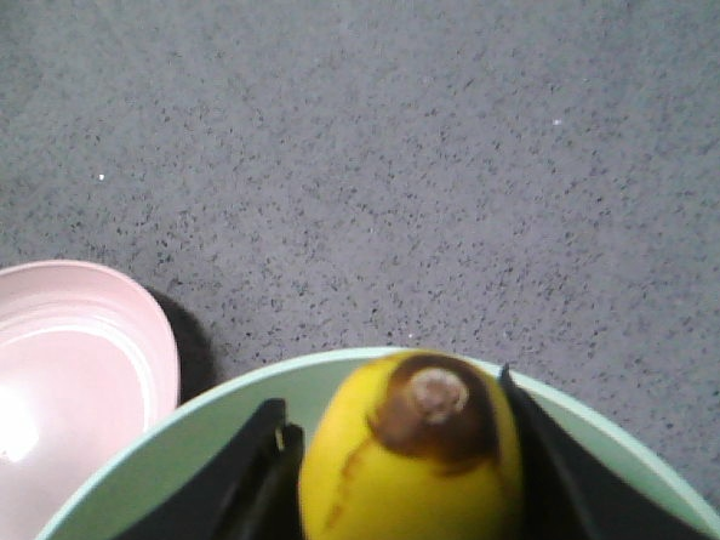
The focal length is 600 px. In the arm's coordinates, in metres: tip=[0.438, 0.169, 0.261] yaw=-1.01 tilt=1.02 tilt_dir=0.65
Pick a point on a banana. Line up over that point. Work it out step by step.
Banana: pixel (406, 522)
Going straight down, the gripper lands at: (399, 441)
Gap right in the picture ~ 0.005 m
Gap up in the picture ~ -0.023 m
Picture right, in the arm's axes = (cos(yaw), sin(yaw)) = (cos(-1.01), sin(-1.01)) = (0.532, -0.847)
Picture up, in the arm's axes = (-sin(yaw), cos(yaw)) = (0.847, 0.532)
Move = gap right * picture right + gap up * picture up = 0.005 * (0.532, -0.847) + (-0.023) * (0.847, 0.532) = (-0.017, -0.016) m
Target = tip + move = (0.438, 0.169) + (-0.017, -0.016) = (0.421, 0.153) m
Length of the move = sqrt((-0.017)**2 + (-0.016)**2) = 0.023 m
Lined up before the move (within 0.02 m)? 0.023 >= 0.02, so no
